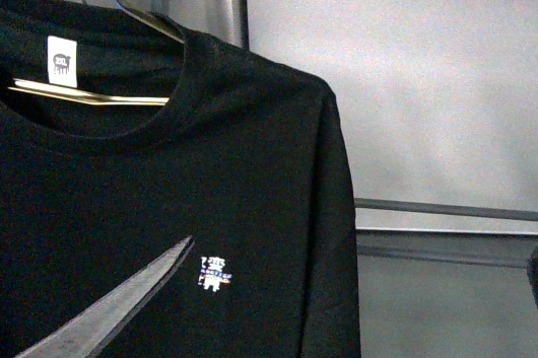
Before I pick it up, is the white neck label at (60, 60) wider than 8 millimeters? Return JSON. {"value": true}
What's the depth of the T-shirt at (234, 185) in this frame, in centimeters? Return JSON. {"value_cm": 32.6}
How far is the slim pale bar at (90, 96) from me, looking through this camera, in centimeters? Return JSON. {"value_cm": 28.3}
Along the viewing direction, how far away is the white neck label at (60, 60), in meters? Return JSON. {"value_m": 0.274}
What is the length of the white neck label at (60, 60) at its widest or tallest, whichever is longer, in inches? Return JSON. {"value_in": 1.3}
